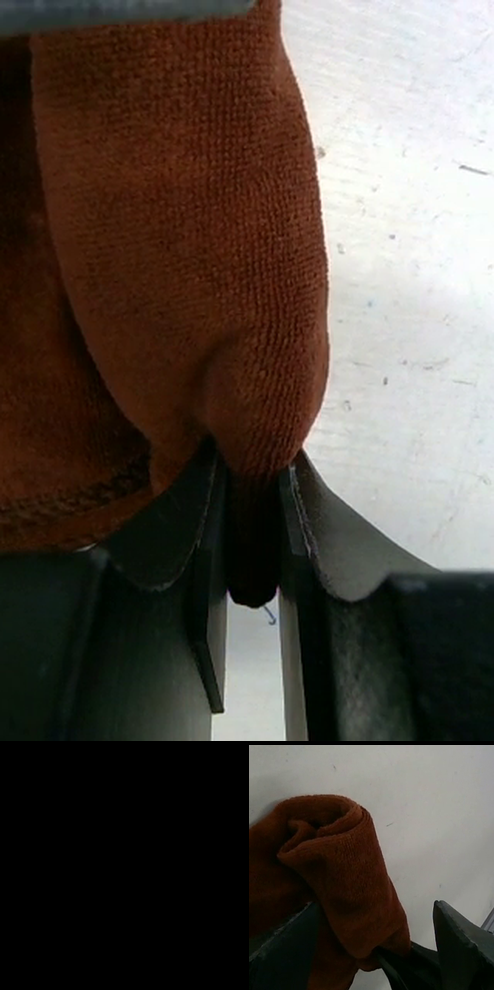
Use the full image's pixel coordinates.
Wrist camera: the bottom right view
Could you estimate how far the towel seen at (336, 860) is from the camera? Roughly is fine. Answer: around 16 cm
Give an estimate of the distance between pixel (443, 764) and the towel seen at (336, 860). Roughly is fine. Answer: around 24 cm
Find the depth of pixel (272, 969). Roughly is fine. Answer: around 9 cm
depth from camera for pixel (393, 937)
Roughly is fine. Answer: around 21 cm
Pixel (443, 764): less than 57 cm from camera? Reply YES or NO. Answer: YES
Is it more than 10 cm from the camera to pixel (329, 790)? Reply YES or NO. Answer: YES
